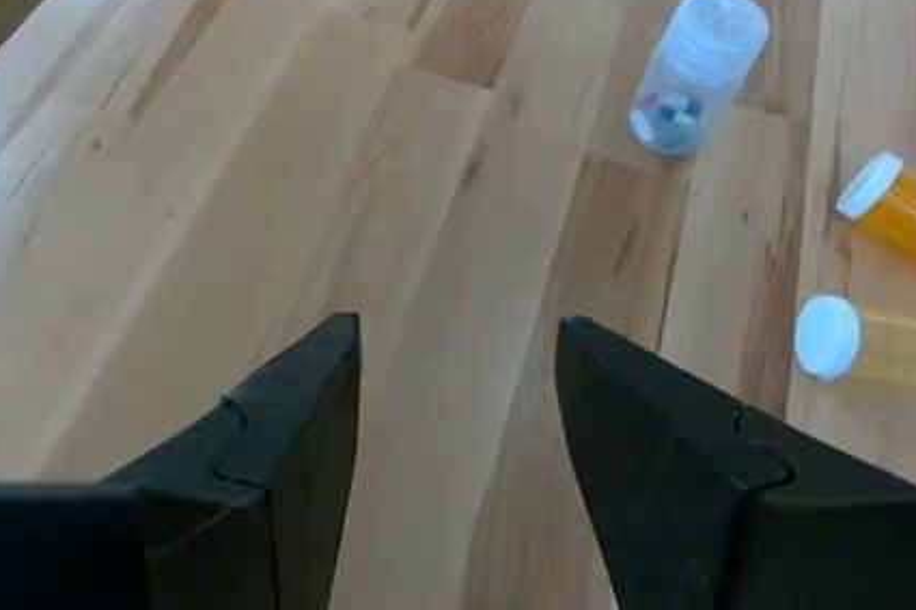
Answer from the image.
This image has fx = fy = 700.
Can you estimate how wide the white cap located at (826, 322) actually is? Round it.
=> 2 cm.
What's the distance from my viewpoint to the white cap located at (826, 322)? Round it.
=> 23 cm.
